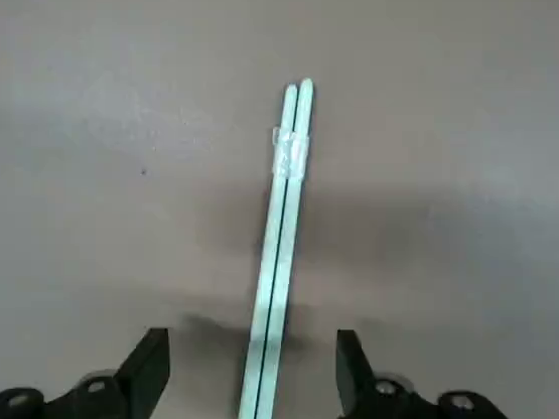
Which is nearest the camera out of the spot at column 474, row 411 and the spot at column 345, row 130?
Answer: the spot at column 474, row 411
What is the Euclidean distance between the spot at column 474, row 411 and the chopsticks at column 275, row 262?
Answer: 0.097 m
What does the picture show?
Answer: Two slim pale green sticks, bound near one end with clear tape, lie on a grey surface between a gripper's black fingers.
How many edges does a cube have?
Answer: A cube has 12 edges.
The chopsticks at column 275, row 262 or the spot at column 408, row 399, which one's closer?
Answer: the spot at column 408, row 399
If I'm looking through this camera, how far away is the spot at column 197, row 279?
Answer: 0.174 m
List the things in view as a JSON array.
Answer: ["two pale green sticks", "clear tape", "two black gripper fingers", "grey surface"]
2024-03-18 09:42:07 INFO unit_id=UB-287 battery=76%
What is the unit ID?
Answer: UB-287
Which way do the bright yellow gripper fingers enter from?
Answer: The gripper fingers are black, not yellow, and they enter from the bottom of the photo.
